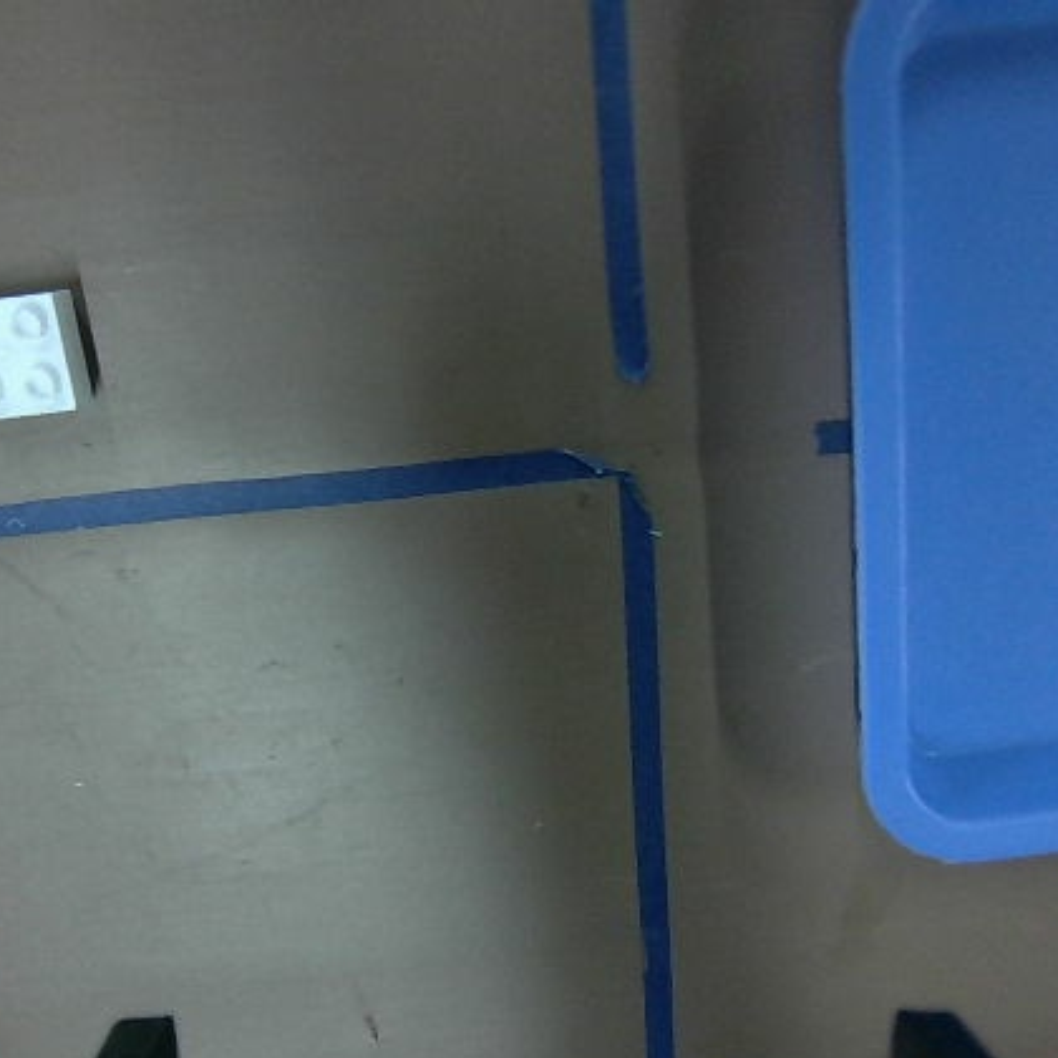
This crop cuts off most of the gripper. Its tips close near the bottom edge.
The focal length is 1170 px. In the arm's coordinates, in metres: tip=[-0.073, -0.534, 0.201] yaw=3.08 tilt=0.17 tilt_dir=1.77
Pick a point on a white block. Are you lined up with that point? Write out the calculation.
White block: pixel (16, 351)
Spot straight below the gripper: (461, 603)
Error right in the picture: about -0.122 m
Error up in the picture: about 0.082 m
Picture right, in the arm's axes = (cos(yaw), sin(yaw)) = (cos(3.08), sin(3.08)) = (-0.998, 0.062)
Picture up, in the arm's axes = (-sin(yaw), cos(yaw)) = (-0.062, -0.998)
Move = error right * picture right + error up * picture up = -0.122 * (-0.998, 0.062) + 0.082 * (-0.062, -0.998) = (0.117, -0.089) m
New position = tip + move = (-0.073, -0.534) + (0.117, -0.089) = (0.044, -0.623) m
Distance to move = sqrt(0.117^2 + (-0.089)^2) = 0.147 m
Lined up (within 0.02 m)? 0.147 >= 0.02, so no
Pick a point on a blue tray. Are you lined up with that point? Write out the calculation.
Blue tray: pixel (1051, 149)
Spot straight below the gripper: (461, 603)
Error right in the picture: about 0.170 m
Error up in the picture: about 0.129 m
Picture right, in the arm's axes = (cos(yaw), sin(yaw)) = (cos(3.08), sin(3.08)) = (-0.998, 0.062)
Picture up, in the arm's axes = (-sin(yaw), cos(yaw)) = (-0.062, -0.998)
Move = error right * picture right + error up * picture up = 0.170 * (-0.998, 0.062) + 0.129 * (-0.062, -0.998) = (-0.178, -0.118) m
New position = tip + move = (-0.073, -0.534) + (-0.178, -0.118) = (-0.251, -0.652) m
Distance to move = sqrt((-0.178)^2 + (-0.118)^2) = 0.214 m
Lined up (within 0.02 m)? 0.214 >= 0.02, so no
